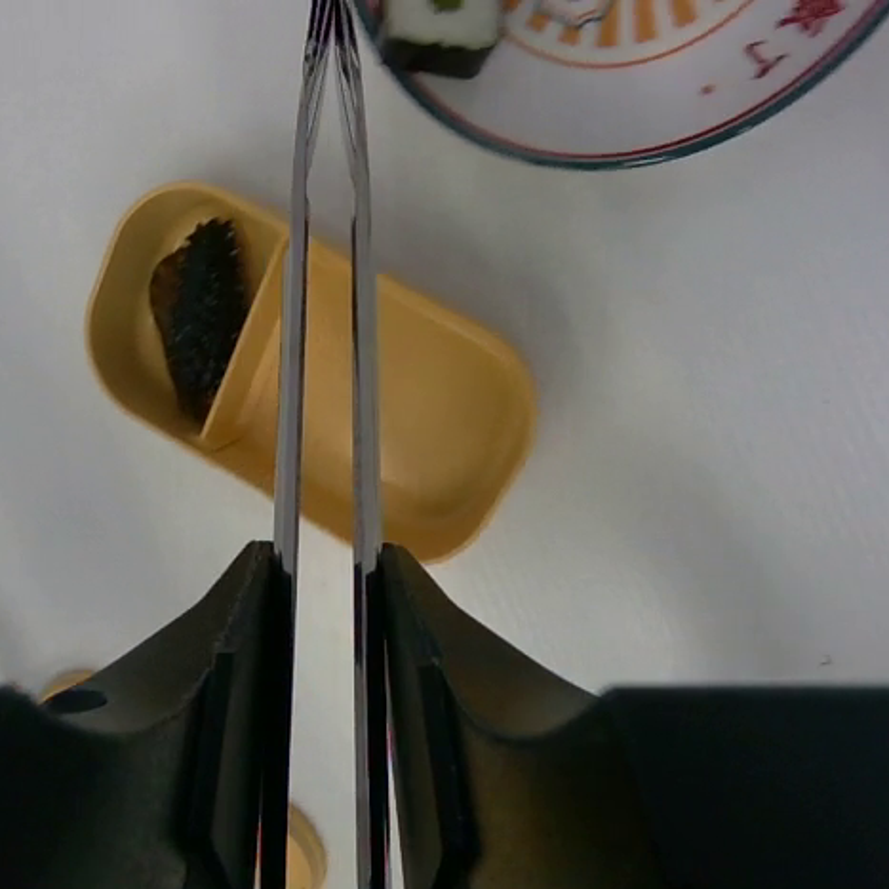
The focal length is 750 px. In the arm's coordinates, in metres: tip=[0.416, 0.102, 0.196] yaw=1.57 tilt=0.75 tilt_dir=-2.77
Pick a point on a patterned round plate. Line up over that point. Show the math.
Patterned round plate: pixel (591, 84)
Going straight down, the gripper lands at: (469, 436)
Gap right in the image ≈ 0.044 m
Gap up in the image ≈ 0.134 m
Image right, in the arm's axes = (cos(yaw), sin(yaw)) = (cos(1.57), sin(1.57)) = (0.001, 1.000)
Image up, in the arm's axes = (-sin(yaw), cos(yaw)) = (-1.000, 0.001)
Move = gap right × image right + gap up × image up = 0.044 × (0.001, 1.000) + 0.134 × (-1.000, 0.001) = (-0.134, 0.044) m
Goal = tip + move = (0.416, 0.102) + (-0.134, 0.044) = (0.282, 0.146) m
Length of the move = √((-0.134)² + 0.044²) = 0.141 m
Already lined up (within 0.02 m)? 0.141 ≥ 0.02, so no
